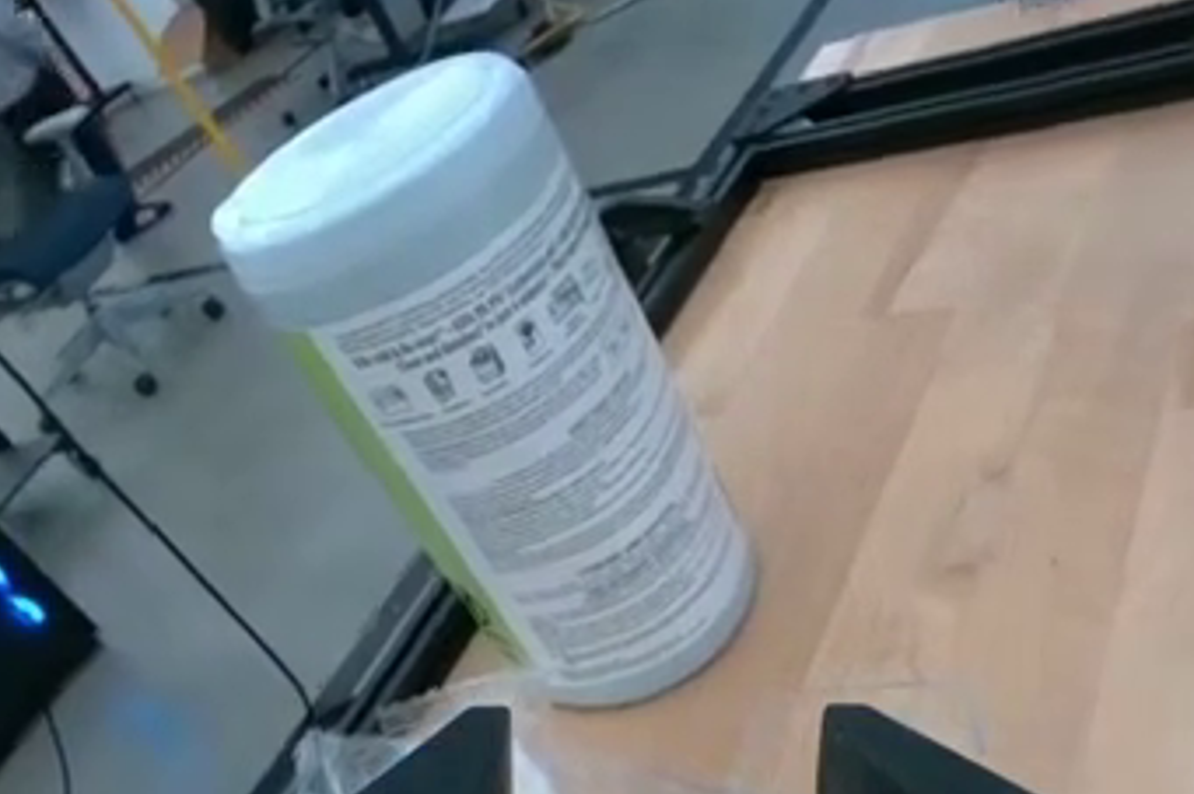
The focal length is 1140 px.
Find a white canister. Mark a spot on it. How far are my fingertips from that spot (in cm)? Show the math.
Where the fingertips would meet: at (661, 744), depth ≈ 11.0 cm
White canister: at (411, 232), depth ≈ 30.6 cm
Ahead = object depth − fingertip depth = 30.6 − 11.0 = 19.6 cm
Right of the fingertips ≈ -4.9 cm
Down from the fingertips ≈ -10.4 cm
Straight-line distance = √(ahead² + right² + down²) = √(19.6² + (-4.9)² + (-10.4)²) = 22.7 cm
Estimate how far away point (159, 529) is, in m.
2.669
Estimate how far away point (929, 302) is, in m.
0.526
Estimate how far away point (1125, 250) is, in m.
0.489
